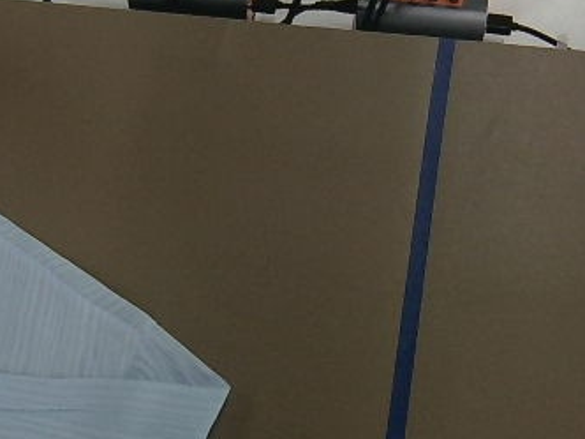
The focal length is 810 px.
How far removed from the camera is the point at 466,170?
0.479 m

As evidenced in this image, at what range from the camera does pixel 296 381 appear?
45.3 centimetres

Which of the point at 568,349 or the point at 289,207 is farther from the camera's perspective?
the point at 289,207

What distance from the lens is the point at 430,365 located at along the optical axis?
44.9 centimetres

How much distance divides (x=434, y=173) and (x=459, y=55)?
0.256 feet

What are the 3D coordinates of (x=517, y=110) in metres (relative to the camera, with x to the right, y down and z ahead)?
(0.134, -0.065, 0.486)

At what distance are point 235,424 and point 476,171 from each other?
20.1 centimetres

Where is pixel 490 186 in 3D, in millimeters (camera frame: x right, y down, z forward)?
(116, -20, 475)

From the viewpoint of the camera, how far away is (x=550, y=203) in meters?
0.469

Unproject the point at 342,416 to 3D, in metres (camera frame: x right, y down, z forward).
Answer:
(0.028, 0.108, 0.446)

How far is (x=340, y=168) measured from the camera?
486 mm

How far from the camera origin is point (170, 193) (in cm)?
49.2

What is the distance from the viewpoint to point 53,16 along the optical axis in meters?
0.533

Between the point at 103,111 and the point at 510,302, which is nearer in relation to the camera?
the point at 510,302

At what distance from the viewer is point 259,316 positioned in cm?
46.6

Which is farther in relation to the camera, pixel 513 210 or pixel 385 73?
pixel 385 73

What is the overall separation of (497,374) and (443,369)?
3.0cm

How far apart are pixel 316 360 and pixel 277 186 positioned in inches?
4.18

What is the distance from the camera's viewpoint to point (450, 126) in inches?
19.19

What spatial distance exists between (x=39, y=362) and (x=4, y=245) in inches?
2.97

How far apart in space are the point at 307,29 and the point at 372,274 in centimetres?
16.3
